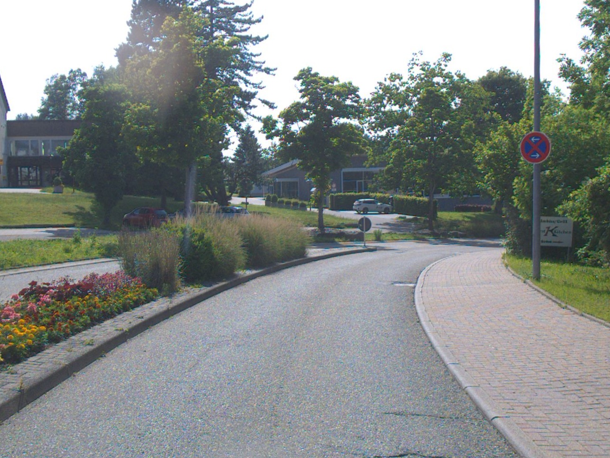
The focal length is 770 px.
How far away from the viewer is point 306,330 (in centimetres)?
991

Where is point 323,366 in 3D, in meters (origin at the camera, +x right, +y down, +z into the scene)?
(0.18, 1.29, 7.58)

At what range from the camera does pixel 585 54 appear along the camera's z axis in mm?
14735

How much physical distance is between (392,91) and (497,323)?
66.4m

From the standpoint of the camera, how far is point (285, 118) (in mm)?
42934

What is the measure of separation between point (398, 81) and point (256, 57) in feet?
46.4

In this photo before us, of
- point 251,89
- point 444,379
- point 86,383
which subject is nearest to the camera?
point 86,383

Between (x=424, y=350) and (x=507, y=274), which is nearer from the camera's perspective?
(x=424, y=350)

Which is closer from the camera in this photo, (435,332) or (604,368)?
(604,368)

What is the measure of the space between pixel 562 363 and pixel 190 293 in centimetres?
697

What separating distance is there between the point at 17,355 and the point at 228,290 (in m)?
7.84

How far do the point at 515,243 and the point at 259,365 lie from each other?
18.6 meters

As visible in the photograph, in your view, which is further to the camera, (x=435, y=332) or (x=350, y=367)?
(x=435, y=332)

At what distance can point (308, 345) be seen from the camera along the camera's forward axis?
8.80 m

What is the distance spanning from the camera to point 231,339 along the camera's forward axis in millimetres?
9217

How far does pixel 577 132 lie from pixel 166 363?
21059 millimetres

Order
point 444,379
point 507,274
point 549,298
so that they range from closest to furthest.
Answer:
point 444,379 → point 549,298 → point 507,274

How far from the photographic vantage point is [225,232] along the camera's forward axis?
16.7m

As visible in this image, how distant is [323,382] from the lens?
6.91 meters

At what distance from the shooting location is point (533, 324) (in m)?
9.88

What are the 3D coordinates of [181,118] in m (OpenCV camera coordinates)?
(-4.69, -3.98, 28.91)

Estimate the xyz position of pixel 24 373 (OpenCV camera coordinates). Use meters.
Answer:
(-2.40, 1.18, 6.51)

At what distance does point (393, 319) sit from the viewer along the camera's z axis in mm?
11021
